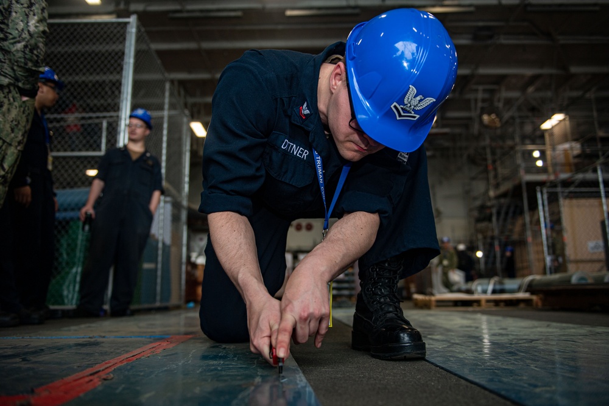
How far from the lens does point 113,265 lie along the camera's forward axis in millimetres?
3979

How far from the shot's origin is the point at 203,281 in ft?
5.36

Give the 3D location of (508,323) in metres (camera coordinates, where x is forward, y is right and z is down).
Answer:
(2.53, 1.24, 0.73)

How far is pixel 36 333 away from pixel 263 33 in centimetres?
904

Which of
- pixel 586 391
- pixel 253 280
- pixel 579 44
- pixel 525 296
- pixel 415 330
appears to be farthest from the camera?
pixel 579 44

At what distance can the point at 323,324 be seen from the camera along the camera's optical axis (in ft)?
3.00

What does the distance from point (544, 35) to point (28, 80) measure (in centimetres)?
1115

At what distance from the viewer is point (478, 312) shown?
4594 millimetres

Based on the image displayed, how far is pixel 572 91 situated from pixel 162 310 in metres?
13.6

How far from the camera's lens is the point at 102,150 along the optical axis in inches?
179

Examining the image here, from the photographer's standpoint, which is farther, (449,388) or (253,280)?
(253,280)

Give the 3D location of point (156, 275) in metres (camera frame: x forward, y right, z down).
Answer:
(5.36, -1.90, 0.93)

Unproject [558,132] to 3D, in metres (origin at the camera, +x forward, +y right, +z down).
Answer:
(12.01, 7.30, -2.03)

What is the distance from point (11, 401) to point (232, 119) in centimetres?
82

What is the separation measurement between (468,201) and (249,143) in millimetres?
17372

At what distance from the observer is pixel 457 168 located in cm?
1694

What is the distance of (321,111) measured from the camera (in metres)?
1.32

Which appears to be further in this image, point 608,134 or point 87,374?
point 608,134

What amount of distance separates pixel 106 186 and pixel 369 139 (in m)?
3.36

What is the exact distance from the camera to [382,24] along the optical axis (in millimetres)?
1166

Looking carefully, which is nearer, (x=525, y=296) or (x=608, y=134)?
(x=525, y=296)

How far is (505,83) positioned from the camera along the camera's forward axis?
41.2 ft

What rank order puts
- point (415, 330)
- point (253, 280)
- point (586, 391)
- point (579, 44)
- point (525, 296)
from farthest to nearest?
point (579, 44) → point (525, 296) → point (415, 330) → point (253, 280) → point (586, 391)
